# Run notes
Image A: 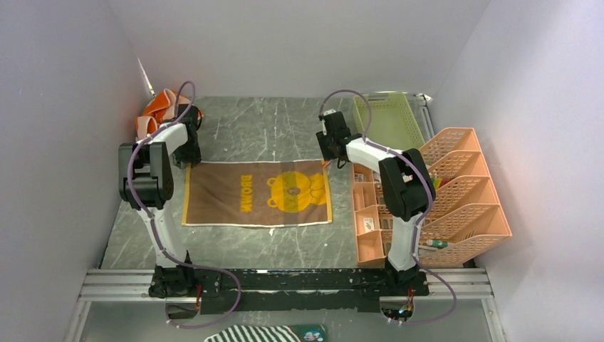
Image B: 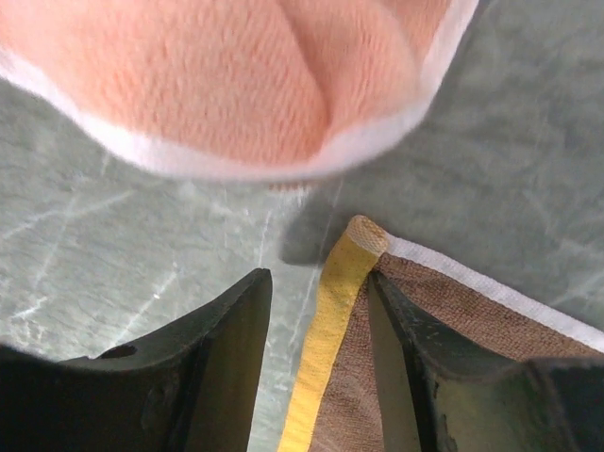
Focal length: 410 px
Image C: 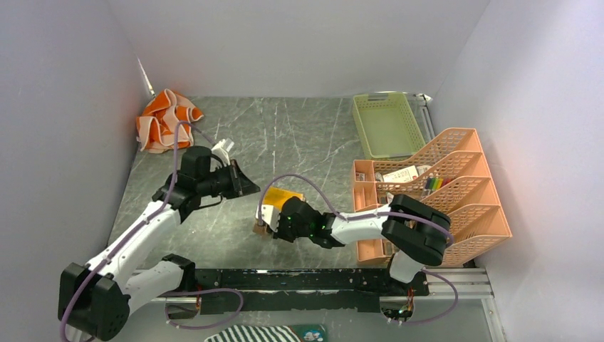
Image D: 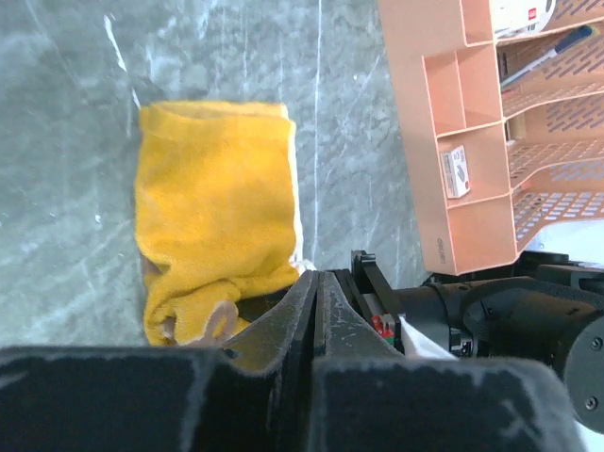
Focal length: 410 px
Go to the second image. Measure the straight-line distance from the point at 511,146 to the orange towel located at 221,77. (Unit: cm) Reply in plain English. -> Roughly 8.6 cm in a straight line.
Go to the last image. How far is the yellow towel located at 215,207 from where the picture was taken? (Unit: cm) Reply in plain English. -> The depth is 28.1 cm.
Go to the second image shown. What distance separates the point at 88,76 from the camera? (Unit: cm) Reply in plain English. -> It's 7.1 cm away.
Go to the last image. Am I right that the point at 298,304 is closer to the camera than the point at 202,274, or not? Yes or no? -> Yes
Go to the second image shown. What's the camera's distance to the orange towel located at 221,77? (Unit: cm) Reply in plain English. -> It's about 7.0 cm away.
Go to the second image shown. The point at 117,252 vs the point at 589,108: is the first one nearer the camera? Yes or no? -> No
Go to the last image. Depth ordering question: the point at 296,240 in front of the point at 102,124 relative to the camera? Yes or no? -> No
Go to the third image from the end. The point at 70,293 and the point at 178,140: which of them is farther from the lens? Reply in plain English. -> The point at 70,293 is deeper.
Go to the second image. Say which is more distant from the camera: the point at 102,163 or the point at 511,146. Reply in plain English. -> Farther: the point at 102,163
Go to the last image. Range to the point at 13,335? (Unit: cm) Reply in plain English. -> It's roughly 22.9 cm from the lens.
